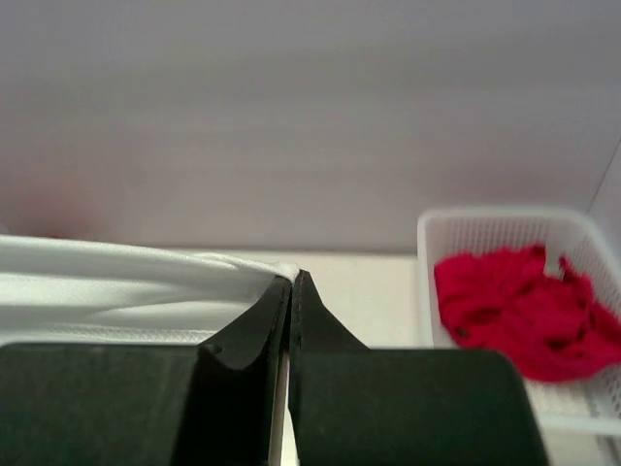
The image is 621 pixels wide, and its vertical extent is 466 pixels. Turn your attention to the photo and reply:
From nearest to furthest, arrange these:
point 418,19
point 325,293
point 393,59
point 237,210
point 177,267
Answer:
point 177,267 < point 418,19 < point 393,59 < point 325,293 < point 237,210

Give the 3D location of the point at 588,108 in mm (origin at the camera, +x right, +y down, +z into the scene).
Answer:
(372, -175, 503)

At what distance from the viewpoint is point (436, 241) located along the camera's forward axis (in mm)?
646

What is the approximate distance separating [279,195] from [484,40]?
0.39 meters

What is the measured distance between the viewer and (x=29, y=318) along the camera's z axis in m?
0.23

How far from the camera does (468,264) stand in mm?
616

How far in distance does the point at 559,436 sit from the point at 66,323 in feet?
1.80

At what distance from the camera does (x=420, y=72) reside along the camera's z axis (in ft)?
1.66

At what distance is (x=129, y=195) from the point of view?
75.2 cm

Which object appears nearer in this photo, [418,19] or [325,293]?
[418,19]

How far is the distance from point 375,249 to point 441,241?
134 mm

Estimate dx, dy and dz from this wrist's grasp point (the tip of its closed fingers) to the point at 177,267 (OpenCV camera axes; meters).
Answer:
(-0.068, -0.001, 0.062)

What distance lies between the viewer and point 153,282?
0.726 ft

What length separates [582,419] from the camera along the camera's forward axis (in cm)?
38.4

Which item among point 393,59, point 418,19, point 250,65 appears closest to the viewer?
point 418,19

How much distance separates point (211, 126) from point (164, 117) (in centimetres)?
7.9

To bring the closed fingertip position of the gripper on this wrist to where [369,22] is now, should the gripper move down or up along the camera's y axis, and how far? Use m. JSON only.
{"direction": "up", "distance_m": 0.289}

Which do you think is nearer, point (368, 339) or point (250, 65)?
point (250, 65)

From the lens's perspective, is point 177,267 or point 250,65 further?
point 250,65

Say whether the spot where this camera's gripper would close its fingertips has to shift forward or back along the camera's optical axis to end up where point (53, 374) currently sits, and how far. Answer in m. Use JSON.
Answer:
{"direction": "back", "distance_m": 0.117}

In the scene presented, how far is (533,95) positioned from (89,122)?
27.30 inches

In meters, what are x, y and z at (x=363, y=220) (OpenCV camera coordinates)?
(0.096, -0.033, 0.698)

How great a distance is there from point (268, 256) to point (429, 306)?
1.218 feet

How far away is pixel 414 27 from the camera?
0.47 metres

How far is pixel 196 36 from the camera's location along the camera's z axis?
1.707ft

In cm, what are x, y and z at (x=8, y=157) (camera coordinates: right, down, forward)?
(-59.1, -15.8, 73.3)

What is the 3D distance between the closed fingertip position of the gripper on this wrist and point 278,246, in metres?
0.63
